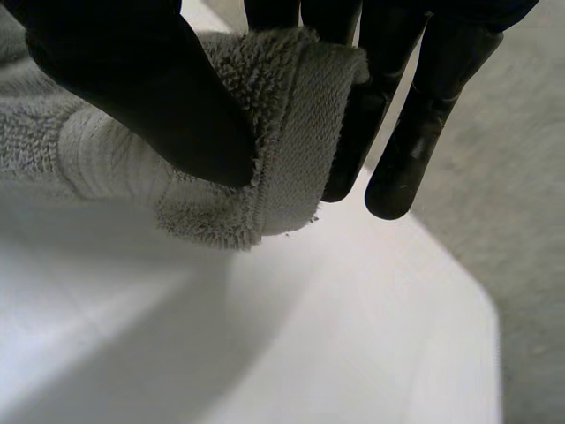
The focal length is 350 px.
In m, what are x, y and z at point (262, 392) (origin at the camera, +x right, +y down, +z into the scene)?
(-0.012, 0.134, 0.252)

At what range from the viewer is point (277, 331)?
0.293 m

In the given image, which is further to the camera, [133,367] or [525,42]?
[525,42]

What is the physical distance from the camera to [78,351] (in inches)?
7.90

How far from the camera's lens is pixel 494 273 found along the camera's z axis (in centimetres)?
60.5

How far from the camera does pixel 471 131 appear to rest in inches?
21.80

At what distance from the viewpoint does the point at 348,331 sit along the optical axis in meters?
0.342

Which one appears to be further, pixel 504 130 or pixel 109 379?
pixel 504 130

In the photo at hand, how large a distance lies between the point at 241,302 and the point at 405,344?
0.208 m

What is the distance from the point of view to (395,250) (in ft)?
1.676

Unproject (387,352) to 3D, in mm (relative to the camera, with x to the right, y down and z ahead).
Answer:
(111, 148, 357)

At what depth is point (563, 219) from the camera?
1.740ft

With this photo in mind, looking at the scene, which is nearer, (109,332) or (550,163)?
(109,332)

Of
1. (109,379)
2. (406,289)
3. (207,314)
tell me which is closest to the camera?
(109,379)

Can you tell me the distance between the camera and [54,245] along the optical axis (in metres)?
0.229

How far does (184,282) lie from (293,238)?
152 mm

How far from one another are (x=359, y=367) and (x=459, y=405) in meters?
0.151

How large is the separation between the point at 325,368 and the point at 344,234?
196 millimetres

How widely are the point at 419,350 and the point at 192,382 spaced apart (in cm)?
27.6

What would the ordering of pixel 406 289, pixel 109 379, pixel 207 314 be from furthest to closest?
pixel 406 289, pixel 207 314, pixel 109 379

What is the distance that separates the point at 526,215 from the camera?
554 mm

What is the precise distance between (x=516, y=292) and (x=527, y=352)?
0.394 ft

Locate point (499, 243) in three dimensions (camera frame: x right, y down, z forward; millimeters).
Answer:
(374, 58, 587)
